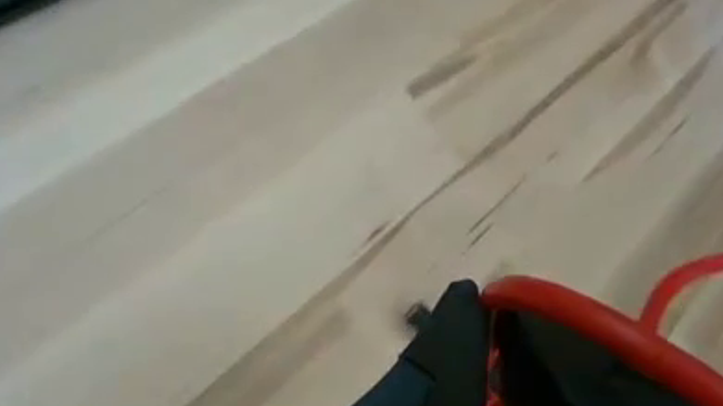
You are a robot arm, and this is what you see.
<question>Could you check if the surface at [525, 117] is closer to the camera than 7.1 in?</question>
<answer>no</answer>
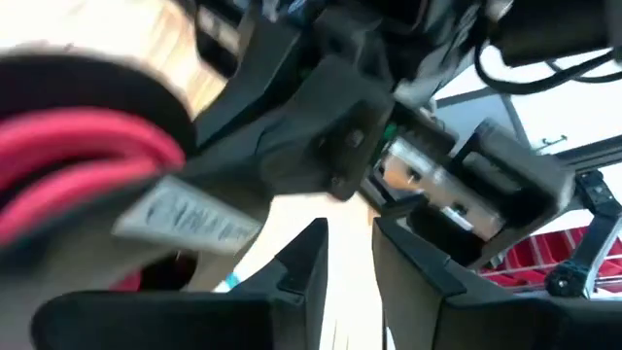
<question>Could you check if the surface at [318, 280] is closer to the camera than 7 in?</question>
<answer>yes</answer>
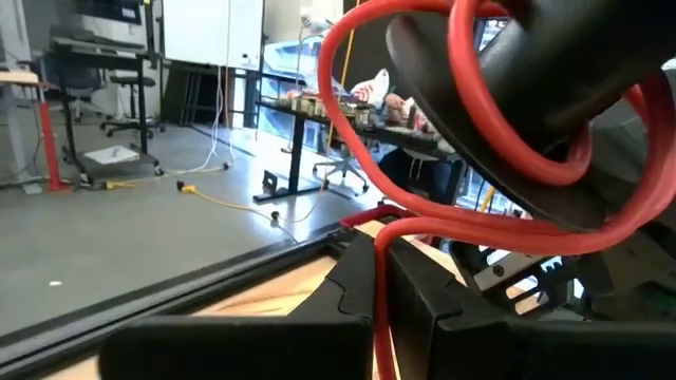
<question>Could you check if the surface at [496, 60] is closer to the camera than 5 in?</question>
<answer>yes</answer>
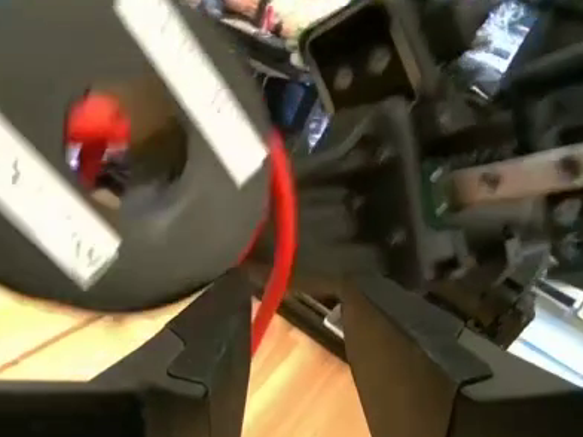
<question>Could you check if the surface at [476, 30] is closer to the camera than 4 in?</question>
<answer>no</answer>
